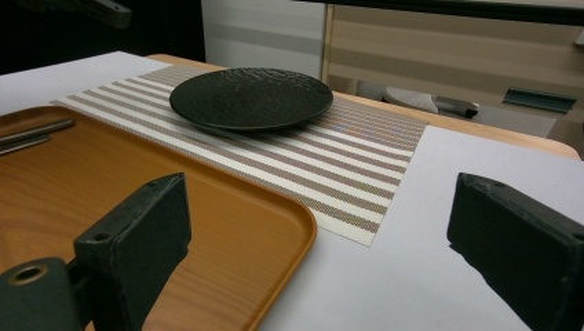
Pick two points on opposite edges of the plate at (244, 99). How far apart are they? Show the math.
Actual size ≈ 20.1 cm
Edge pixels: (170, 99), (332, 99)
Apparent size = 332 − 170 = 162 px
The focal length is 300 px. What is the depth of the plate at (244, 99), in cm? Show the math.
Distance = focal length × actual size / apparent size = 300 × 20.1 / 162 = 37.2 cm
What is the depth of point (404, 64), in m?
1.33
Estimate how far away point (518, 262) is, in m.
0.07
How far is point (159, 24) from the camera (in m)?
1.33
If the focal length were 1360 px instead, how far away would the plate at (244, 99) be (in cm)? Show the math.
Distance = focal length × actual size / apparent size = 1360 × 20.1 / 162 = 168.7 cm
